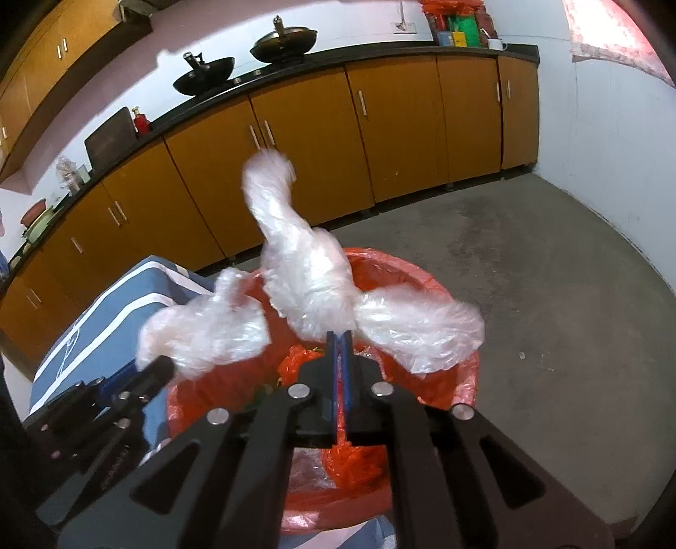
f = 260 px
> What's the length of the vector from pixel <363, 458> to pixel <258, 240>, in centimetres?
about 111.0cm
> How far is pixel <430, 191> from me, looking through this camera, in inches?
about 49.7in
